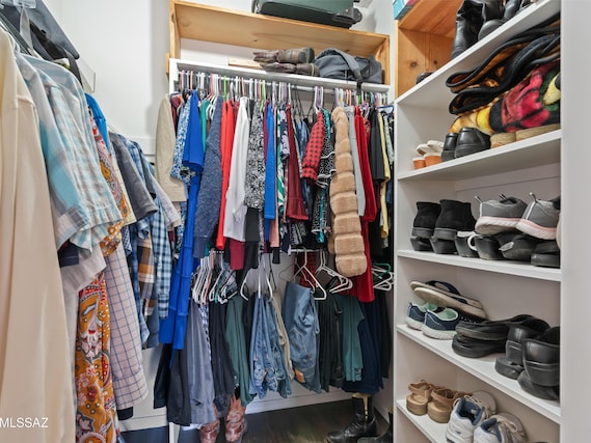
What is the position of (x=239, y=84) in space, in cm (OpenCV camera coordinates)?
(-26, -63, 136)

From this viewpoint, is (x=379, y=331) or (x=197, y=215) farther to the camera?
(x=379, y=331)

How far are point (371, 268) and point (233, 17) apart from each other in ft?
4.45

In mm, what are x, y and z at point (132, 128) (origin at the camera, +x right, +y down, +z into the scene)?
(-862, -492, 1556)

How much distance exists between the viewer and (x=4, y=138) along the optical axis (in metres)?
0.45

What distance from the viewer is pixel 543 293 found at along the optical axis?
3.21 ft

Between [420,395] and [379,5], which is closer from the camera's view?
[420,395]

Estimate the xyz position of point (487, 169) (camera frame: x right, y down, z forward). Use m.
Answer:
(0.67, -0.18, 1.05)

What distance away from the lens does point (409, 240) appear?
50.2 inches

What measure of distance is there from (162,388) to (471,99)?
162 cm

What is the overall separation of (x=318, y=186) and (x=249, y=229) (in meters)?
0.36

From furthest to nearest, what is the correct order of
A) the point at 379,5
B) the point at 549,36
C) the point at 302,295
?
the point at 379,5
the point at 302,295
the point at 549,36

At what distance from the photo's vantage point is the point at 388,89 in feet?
5.16

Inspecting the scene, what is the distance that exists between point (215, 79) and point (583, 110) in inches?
49.1

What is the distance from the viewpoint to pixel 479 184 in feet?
3.93

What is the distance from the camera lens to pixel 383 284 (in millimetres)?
1448

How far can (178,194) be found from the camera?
1.16m

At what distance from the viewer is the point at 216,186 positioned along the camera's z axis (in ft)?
3.84

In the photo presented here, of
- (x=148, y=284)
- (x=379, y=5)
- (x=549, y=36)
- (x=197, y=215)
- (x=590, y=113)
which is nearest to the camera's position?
(x=590, y=113)

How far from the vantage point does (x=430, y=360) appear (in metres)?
1.27

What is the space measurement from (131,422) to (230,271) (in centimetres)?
103

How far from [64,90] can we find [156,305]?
74cm

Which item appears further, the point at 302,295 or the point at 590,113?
the point at 302,295
